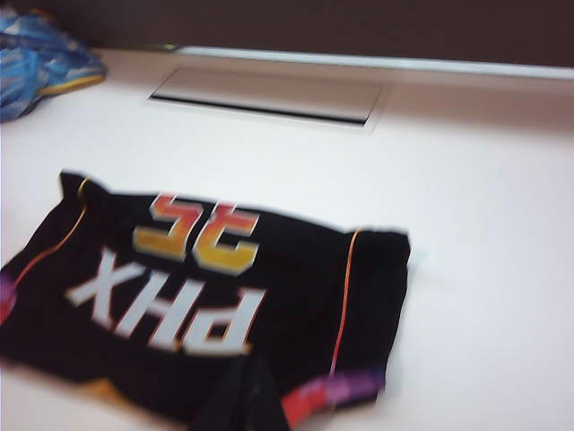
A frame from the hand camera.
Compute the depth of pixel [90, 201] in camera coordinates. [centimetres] I'd say 50.2 centimetres.
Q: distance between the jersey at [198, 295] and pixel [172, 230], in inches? Just about 3.4 inches.
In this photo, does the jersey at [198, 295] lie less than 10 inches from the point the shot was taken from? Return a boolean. false
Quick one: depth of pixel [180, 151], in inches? It's about 22.5 inches away.
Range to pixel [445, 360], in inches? 13.0 inches from the camera.
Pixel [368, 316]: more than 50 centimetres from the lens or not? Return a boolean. false
